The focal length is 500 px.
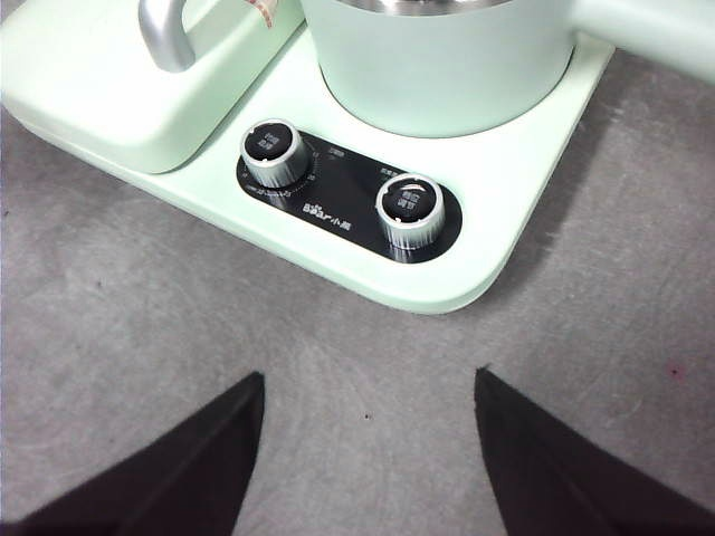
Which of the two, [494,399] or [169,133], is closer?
[494,399]

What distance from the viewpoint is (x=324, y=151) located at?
0.950 feet

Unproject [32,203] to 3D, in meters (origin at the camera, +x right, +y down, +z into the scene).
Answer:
(-0.249, -0.047, 0.377)

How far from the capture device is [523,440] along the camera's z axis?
8.9 cm

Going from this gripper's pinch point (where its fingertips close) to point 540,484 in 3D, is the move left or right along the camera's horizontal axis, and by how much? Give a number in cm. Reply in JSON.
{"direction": "right", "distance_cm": 2.8}

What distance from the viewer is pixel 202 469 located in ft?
0.29

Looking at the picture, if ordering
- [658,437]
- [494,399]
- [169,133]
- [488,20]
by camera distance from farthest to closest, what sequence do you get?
[169,133], [658,437], [488,20], [494,399]

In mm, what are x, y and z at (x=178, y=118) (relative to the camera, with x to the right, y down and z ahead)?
(-104, -82, 280)

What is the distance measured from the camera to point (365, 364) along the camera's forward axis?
28.9 cm

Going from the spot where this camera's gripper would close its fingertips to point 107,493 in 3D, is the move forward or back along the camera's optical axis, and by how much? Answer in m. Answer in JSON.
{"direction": "back", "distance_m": 0.050}

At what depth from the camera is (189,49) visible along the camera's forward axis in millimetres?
279

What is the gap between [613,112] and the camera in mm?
341

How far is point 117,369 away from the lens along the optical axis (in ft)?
1.01

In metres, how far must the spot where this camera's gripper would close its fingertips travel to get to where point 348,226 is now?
0.15

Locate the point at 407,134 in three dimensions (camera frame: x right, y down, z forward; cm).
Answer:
(2.3, -7.5, 28.6)

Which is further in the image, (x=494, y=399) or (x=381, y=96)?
(x=381, y=96)

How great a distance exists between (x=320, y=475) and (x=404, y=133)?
0.632ft

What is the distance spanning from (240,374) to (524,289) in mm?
174

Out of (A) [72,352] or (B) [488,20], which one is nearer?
(B) [488,20]

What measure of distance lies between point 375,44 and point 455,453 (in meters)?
0.21

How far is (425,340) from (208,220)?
0.15 metres

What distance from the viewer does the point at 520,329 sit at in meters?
0.29

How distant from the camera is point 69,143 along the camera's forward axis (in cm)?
32.3

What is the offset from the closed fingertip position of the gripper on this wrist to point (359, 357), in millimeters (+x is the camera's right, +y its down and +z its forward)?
(-5, 24, 168)

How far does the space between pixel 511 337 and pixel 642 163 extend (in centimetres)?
14.6

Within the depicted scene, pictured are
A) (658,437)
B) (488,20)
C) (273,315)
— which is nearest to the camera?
(488,20)

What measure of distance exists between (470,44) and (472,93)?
0.03 m
